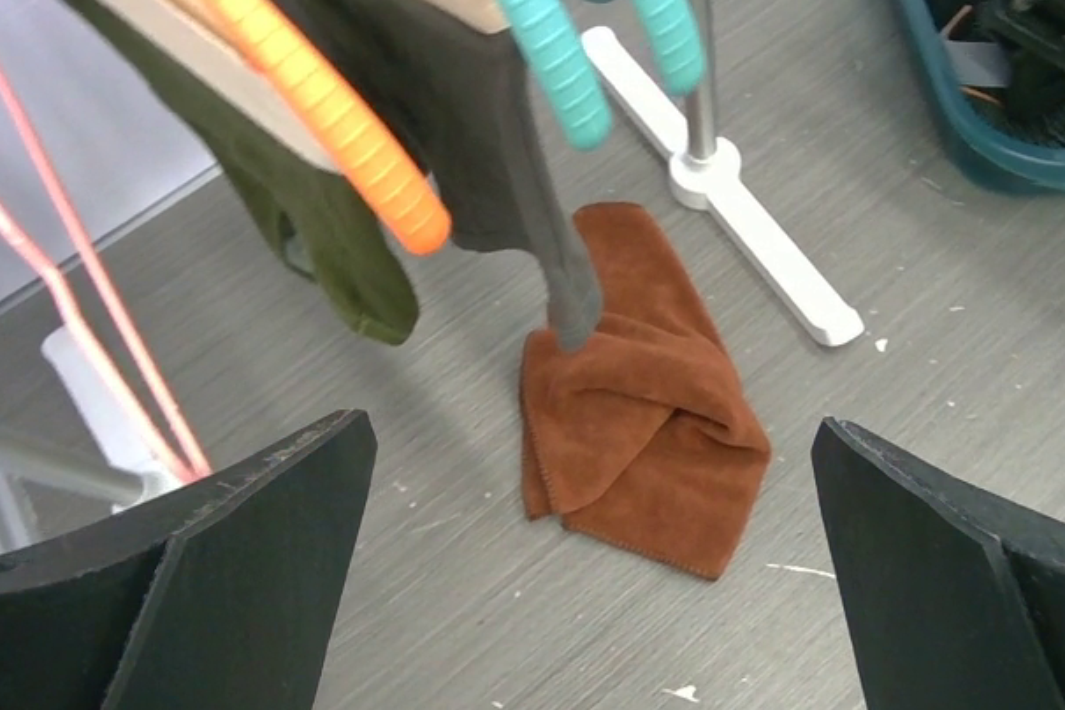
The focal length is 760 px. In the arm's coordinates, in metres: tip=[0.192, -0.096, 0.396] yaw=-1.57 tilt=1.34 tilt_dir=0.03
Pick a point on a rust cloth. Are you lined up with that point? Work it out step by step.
Rust cloth: pixel (645, 438)
Spot straight below the gripper: (666, 634)
Error right in the picture ≈ -0.008 m
Error up in the picture ≈ 0.122 m
Picture right, in the arm's axes = (cos(yaw), sin(yaw)) = (cos(-1.57), sin(-1.57)) = (0.001, -1.000)
Picture up, in the arm's axes = (-sin(yaw), cos(yaw)) = (1.000, 0.001)
Move = error right × picture right + error up × picture up = -0.008 × (0.001, -1.000) + 0.122 × (1.000, 0.001) = (0.122, 0.008) m
New position = tip + move = (0.192, -0.096) + (0.122, 0.008) = (0.314, -0.088) m
Distance to move = √(0.122² + 0.008²) = 0.122 m
Lined up (within 0.02 m)? 0.122 ≥ 0.02, so no
